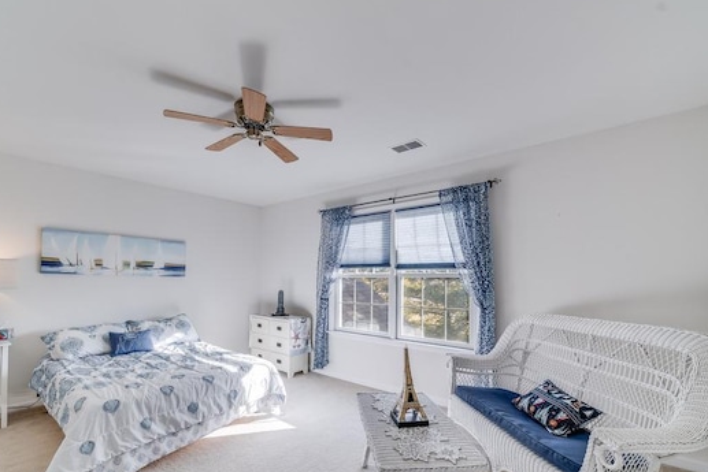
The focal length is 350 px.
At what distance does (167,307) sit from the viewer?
4.52m

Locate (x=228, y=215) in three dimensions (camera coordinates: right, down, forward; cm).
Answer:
(-190, -29, 528)

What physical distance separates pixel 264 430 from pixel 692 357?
9.72ft

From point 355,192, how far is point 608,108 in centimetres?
269

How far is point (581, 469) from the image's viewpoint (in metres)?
1.53

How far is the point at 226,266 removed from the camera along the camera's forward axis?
205 inches

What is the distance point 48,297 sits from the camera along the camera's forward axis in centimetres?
358

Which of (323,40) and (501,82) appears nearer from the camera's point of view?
(323,40)

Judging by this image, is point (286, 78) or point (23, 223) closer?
point (286, 78)

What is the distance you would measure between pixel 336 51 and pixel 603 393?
8.66 feet

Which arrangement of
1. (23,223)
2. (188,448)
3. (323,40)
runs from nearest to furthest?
(323,40)
(188,448)
(23,223)

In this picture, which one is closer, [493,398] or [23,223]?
[493,398]

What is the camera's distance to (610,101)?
244 centimetres

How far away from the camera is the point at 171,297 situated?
4570 mm

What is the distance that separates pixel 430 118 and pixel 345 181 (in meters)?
1.80

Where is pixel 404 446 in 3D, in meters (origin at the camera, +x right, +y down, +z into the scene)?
(0.27, 1.13, 1.81)

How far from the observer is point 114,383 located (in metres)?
2.53

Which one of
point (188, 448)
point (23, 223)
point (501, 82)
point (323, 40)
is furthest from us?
point (23, 223)

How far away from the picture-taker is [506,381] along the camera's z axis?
111 inches

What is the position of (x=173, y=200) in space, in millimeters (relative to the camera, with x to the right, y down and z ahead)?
(-2410, -460, 4676)

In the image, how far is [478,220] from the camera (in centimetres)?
337

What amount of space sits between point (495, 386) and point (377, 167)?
7.95ft

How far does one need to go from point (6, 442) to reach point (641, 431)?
427cm
